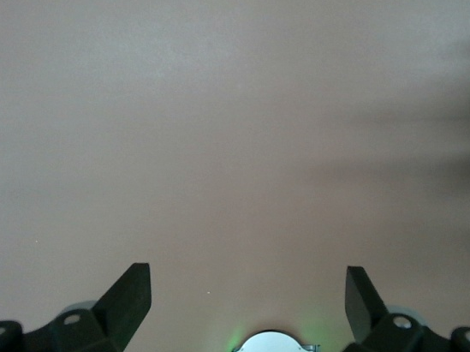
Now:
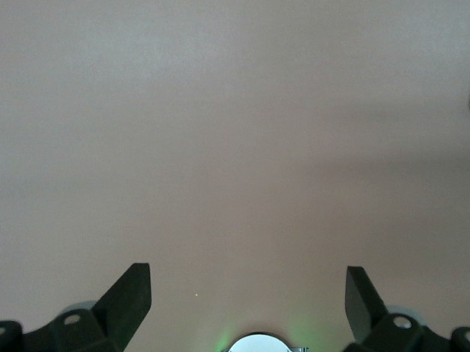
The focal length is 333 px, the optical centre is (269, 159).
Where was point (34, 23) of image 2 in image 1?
[51, 25]
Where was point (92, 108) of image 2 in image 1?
[107, 108]
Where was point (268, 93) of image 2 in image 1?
[279, 92]
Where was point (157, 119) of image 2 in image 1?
[171, 118]
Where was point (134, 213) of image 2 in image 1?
[147, 211]
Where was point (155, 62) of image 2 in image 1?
[168, 62]
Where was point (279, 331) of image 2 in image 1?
[291, 328]
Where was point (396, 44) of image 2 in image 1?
[406, 42]
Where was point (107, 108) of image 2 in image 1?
[121, 107]
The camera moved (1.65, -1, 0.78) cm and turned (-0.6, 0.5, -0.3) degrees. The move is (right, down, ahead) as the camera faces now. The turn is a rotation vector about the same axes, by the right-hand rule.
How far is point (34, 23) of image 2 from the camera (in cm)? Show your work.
Match in image 1: (51, 25)
Lens distortion: small
Without the rotation = (51, 25) rotated by (0.6, -0.5, 0.3) degrees = (47, 19)
Shift in x = 47 − 34 = 13 px
Pixels from centre = 47 − 269 = -222 px
Depth = (focal length × move right − pixels from centre × move ahead) / shift = (333 × 1.65 − (-222) × 0.78) / 13 = (549.45 − (-173.16)) / 13 = 722.61 / 13 = 55.6 cm
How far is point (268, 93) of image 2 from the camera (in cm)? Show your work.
Match in image 1: (279, 92)
Lens distortion: small
Without the rotation = (279, 92) rotated by (0.6, -0.5, 0.3) degrees = (276, 88)
Shift in x = 276 − 268 = 8 px, too small to triangulate
Estimated depth ≈ 59.0 cm
